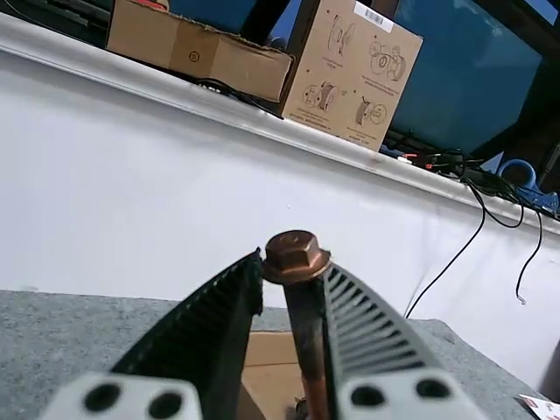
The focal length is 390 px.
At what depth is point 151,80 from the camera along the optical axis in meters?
0.392

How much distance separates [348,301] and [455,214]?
681mm

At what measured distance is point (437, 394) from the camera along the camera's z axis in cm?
7.2

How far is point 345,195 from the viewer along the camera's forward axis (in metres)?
0.582

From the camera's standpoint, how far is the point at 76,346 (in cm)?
35.8

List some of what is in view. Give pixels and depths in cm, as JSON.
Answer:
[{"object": "copper bolt", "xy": [297, 255], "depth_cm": 11.3}]

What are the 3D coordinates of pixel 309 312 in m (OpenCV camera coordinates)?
(0.009, 0.030, 0.117)

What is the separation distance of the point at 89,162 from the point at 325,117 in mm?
280

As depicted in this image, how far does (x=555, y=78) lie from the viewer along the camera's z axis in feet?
2.515

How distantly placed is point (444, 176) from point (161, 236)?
474mm

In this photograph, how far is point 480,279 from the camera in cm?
79.1

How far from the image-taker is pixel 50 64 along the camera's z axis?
354mm

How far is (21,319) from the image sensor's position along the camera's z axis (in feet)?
1.212

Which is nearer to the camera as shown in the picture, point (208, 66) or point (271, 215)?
point (208, 66)

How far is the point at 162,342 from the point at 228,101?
0.375 m

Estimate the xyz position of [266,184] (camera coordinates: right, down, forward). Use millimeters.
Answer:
(-18, -36, 512)

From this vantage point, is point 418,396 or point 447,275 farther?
point 447,275

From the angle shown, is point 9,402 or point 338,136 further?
point 338,136
